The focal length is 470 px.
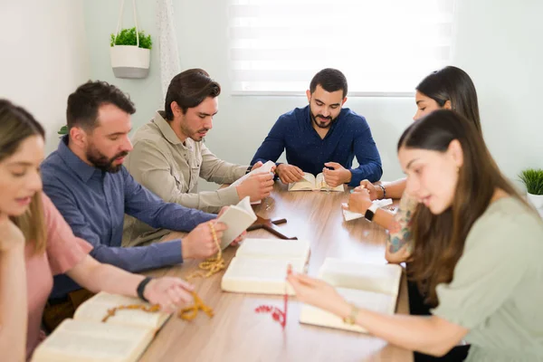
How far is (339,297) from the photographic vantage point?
1111mm

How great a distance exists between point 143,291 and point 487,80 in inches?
121

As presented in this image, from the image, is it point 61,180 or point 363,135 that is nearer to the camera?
point 61,180

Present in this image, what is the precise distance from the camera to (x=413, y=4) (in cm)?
337

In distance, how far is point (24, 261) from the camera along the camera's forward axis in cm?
118

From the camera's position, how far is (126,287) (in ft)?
4.15

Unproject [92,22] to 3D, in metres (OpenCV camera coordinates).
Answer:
(-1.41, -1.25, 3.71)

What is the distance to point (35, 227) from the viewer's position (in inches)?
47.0

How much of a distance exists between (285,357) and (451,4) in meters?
3.08

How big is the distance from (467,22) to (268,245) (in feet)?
8.71

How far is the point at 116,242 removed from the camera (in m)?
1.85

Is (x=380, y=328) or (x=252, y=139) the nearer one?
(x=380, y=328)

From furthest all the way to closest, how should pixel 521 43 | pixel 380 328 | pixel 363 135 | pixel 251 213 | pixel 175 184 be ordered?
pixel 521 43 → pixel 363 135 → pixel 175 184 → pixel 251 213 → pixel 380 328

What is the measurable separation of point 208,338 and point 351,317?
34cm

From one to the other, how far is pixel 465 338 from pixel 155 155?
1.47 metres

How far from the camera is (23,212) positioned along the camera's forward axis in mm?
1137

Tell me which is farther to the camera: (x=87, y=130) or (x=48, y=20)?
(x=48, y=20)

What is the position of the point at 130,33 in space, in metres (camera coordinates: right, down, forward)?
(-1.04, -1.09, 3.48)

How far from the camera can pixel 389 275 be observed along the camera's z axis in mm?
1357

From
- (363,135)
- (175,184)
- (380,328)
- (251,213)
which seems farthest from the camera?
(363,135)

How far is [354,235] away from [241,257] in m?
0.49

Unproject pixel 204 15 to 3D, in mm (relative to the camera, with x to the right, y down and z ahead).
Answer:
(-516, -1265, 3605)

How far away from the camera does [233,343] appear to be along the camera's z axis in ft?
3.63
